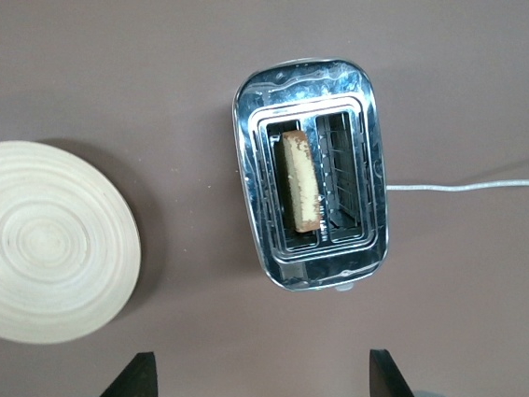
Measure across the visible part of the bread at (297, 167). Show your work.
Real size ≈ 9.9 cm
Edge pixels: (294, 131), (305, 231)
Size in pixels = √((305 − 294)² + (231 − 131)²) = 101 px
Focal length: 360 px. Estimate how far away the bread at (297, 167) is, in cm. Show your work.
Distance from the camera = focal length × real size ÷ size in pixels = 360 × 9.9 ÷ 101 = 35.3 cm
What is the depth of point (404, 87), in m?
0.55
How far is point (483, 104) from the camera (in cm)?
56.5
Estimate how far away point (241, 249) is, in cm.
58.6
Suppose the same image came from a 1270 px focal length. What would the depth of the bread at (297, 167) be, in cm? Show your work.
Distance from the camera = focal length × real size ÷ size in pixels = 1270 × 9.9 ÷ 101 = 124.5 cm
